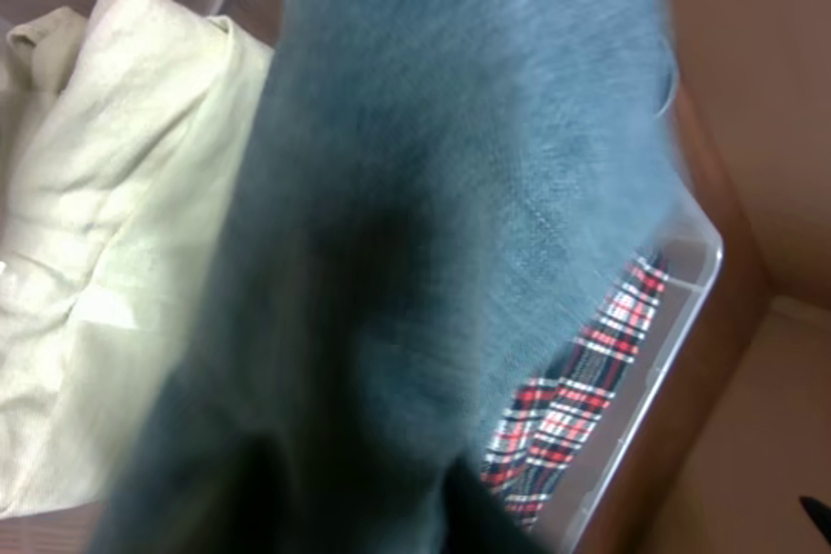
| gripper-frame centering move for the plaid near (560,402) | 4.4 in right, 4.2 in down |
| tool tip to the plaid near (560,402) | 8.3 in |
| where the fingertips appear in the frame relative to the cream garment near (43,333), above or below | below |
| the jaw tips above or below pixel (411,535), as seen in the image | above |
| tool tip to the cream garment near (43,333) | 5.1 in |
